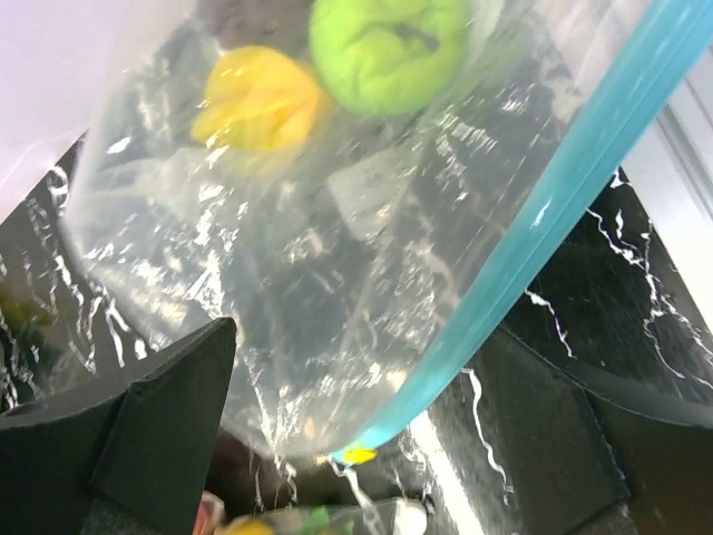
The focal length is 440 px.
Along the optical axis, what's the offset from the spot at pixel [182, 474] to the spot at pixel [489, 453]?
Answer: 12.8 cm.
Estimate the real-world distance between the spot at pixel [667, 173] and the spot at pixel [182, 474].
Answer: 21.3 cm.
Is it more than 20 cm from the camera to the spot at pixel [99, 400]?
Answer: No.
does the camera sit more than 10 cm from the spot at pixel [435, 98]
Answer: Yes.
